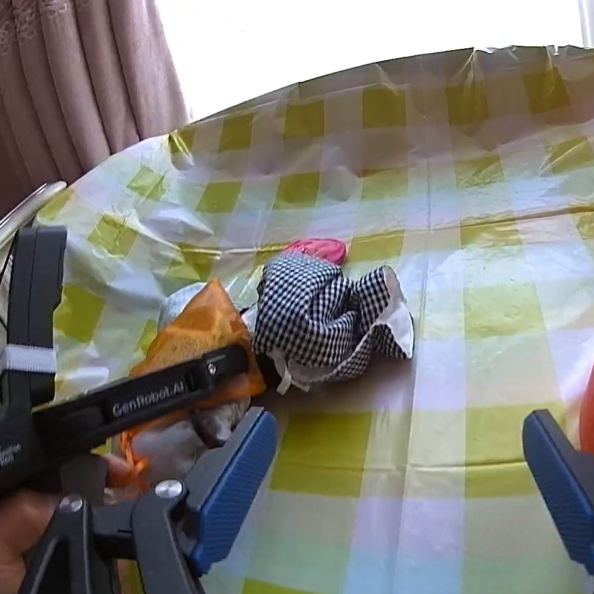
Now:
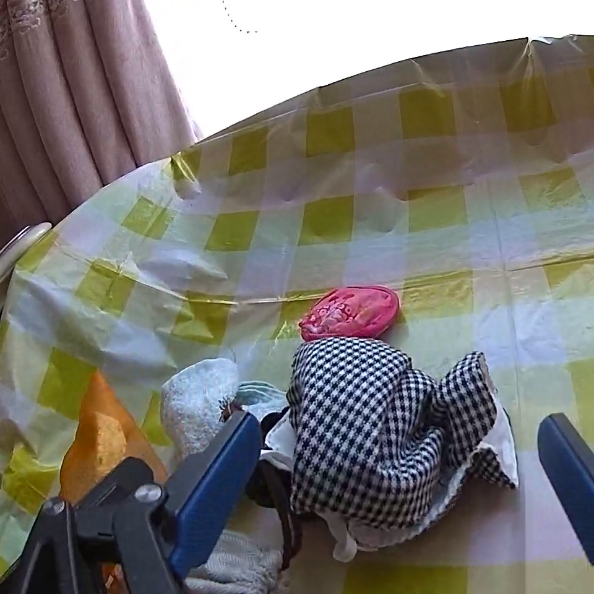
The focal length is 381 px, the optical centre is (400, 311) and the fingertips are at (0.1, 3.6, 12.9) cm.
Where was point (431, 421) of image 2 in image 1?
[349, 306]
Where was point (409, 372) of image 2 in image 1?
[338, 275]
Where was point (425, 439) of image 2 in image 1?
[343, 314]
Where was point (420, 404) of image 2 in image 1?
[342, 293]
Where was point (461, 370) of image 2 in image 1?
[370, 273]
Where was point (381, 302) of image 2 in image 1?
[332, 247]
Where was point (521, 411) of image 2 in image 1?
[422, 317]
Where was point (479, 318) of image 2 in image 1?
[403, 259]
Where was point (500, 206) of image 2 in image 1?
[434, 183]
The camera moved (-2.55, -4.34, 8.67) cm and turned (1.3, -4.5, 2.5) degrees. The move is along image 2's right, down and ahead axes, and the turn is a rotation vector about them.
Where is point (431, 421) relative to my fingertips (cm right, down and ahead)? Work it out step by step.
In image 1: (349, 306)
Lens distortion: small
Without the rotation = (349, 306) rotated by (-1.3, 4.5, -2.5) degrees = (379, 316)
Shift in y = 316 - 421 = -105 px
Pixels from centre = 316 - 311 = 5 px
Depth = (focal length * move down - pixels from centre * move ahead) / shift = (381 * (-4.34) - 5 * 8.67) / (-105) = (-1653.54 - 43.35) / (-105) = -1696.89 / (-105) = 16.2 cm
Right of the camera ≈ 1.3 cm
Down from the camera ≈ 4.8 cm
From the fingertips = (right, down, depth) - fingertips = (1.3, 4.8, 16.2) - (0.1, 3.6, 12.9) = (1.2, 1.2, 3.3) cm
Between the fingers? no
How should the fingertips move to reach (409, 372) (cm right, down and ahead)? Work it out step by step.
In image 1: (338, 275)
Lens distortion: small
Without the rotation = (338, 275) rotated by (-1.3, 4.5, -2.5) degrees = (367, 286)
Shift in y = 286 - 372 = -86 px
Pixels from centre = 286 - 311 = -25 px
Depth = (focal length * move down - pixels from centre * move ahead) / shift = (381 * (-4.34) - (-25) * 8.67) / (-86) = (-1653.54 - (-216.75)) / (-86) = -1436.79 / (-86) = 16.7 cm
Right of the camera = (x - centre x) * depth / focal length = (409 - 400) * 16.7 / 381 = 0.4 cm
Down from the camera = (y - centre y) * depth / focal length = (372 - 311) * 16.7 / 381 = 2.7 cm
From the fingertips = (right, down, depth) - fingertips = (0.4, 2.7, 16.7) - (0.1, 3.6, 12.9) = (0.3, -0.9, 3.8) cm
Between the fingers? no
